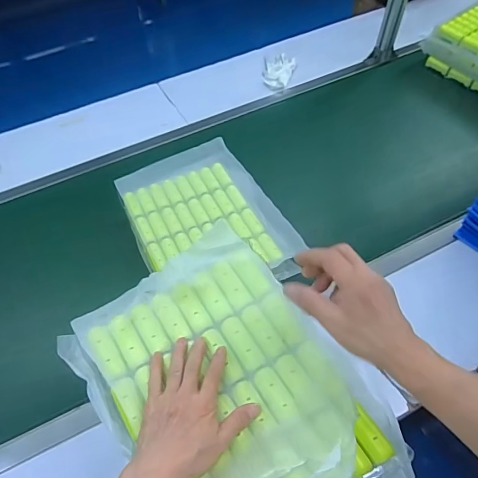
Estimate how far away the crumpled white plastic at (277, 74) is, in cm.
128.5
